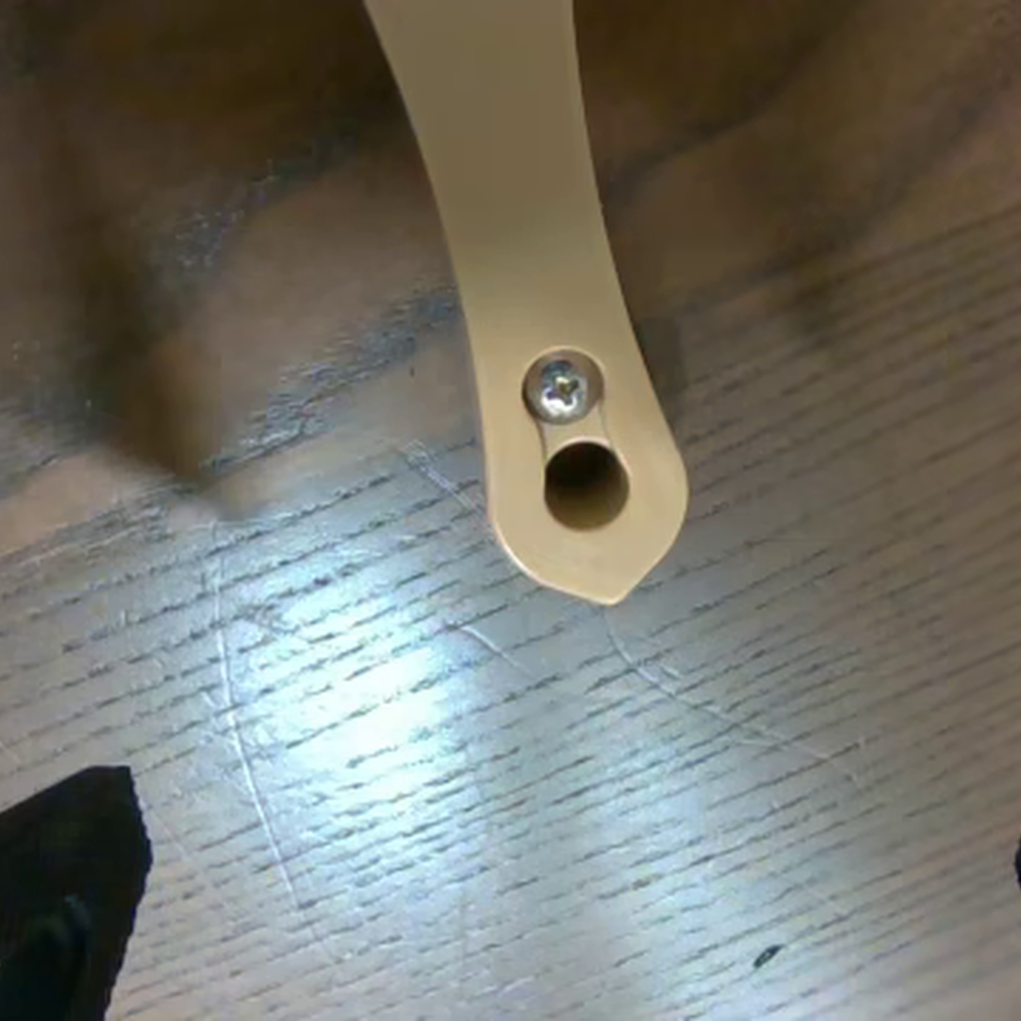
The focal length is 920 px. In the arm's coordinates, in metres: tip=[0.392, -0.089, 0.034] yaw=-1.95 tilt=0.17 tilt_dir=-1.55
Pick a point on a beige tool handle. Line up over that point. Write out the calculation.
Beige tool handle: pixel (588, 472)
Going straight down, the gripper lands at: (528, 635)
Gap right in the image ≈ 0.007 m
Gap up in the image ≈ 0.029 m
Image right, in the arm's axes = (cos(yaw), sin(yaw)) = (cos(-1.95), sin(-1.95)) = (-0.370, -0.929)
Image up, in the arm's axes = (-sin(yaw), cos(yaw)) = (0.929, -0.370)
Move = gap right × image right + gap up × image up = 0.007 × (-0.370, -0.929) + 0.029 × (0.929, -0.370) = (0.024, -0.017) m
Goal = tip + move = (0.392, -0.089) + (0.024, -0.017) = (0.416, -0.106) m
Distance to move = √(0.024² + (-0.017)²) = 0.029 m
Lined up to begin with (within 0.02 m)? 0.029 ≥ 0.02, so no
